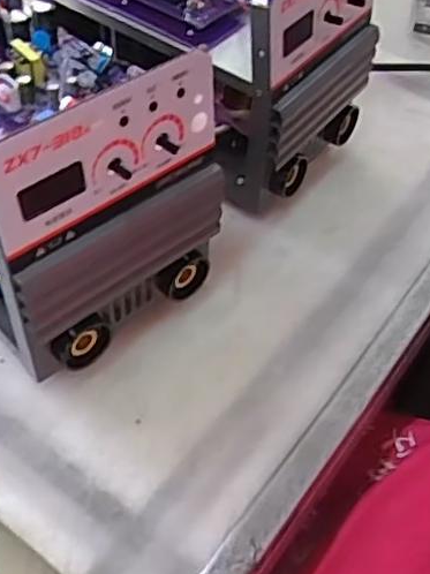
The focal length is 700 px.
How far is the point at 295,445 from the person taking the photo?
45.1 centimetres

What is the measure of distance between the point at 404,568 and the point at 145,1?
1.561 feet

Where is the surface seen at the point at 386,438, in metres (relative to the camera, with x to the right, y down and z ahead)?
(0.154, 0.136, 0.633)

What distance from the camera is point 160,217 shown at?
43.6cm

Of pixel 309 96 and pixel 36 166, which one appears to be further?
pixel 309 96

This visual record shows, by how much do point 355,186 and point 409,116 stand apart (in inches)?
4.76

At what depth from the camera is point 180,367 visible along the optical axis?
1.579ft

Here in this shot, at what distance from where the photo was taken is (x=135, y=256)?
43.6cm

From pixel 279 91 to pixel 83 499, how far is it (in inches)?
11.75

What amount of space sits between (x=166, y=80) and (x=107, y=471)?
234mm

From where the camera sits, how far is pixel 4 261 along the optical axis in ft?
1.215

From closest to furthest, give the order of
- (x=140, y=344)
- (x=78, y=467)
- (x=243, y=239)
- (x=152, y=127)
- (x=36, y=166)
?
(x=36, y=166) → (x=152, y=127) → (x=78, y=467) → (x=140, y=344) → (x=243, y=239)

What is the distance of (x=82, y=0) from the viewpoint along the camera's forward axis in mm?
534

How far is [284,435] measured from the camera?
45.5 cm

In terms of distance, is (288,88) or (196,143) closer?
(196,143)

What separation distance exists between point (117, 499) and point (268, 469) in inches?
3.67

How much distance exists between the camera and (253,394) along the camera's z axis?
47.3 centimetres

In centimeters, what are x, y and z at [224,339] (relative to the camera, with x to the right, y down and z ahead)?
(0.7, 3.7, 49.7)

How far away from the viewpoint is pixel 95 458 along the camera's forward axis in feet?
1.439

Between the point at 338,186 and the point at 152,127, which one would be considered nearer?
the point at 152,127

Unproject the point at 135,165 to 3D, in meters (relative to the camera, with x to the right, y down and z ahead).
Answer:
(-0.045, -0.069, 0.395)

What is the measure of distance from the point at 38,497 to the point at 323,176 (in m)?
0.360

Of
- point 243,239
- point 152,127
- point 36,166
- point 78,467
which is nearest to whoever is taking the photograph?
point 36,166
